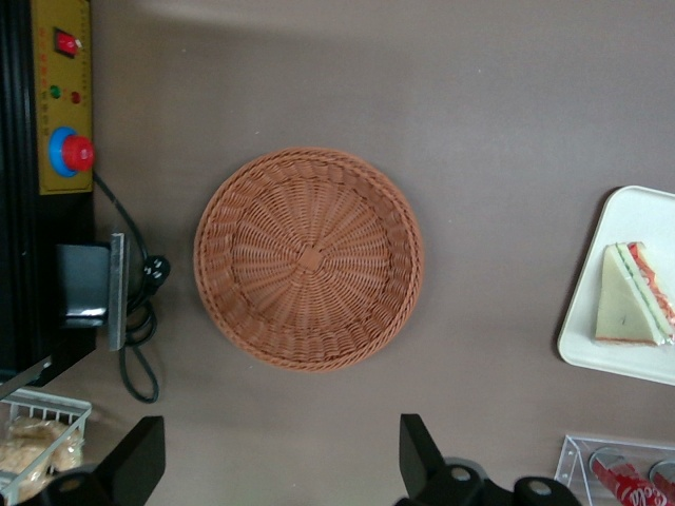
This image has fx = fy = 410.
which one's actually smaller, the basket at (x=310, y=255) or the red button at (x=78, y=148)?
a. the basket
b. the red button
b. the red button
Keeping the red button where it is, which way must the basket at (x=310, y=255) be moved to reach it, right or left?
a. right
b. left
b. left
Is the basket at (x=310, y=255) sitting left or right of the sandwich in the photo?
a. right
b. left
b. left
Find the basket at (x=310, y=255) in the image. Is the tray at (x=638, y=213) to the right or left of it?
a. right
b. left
a. right
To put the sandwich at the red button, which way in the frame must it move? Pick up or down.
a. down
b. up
b. up
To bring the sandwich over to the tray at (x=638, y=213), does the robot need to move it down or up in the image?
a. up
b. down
a. up
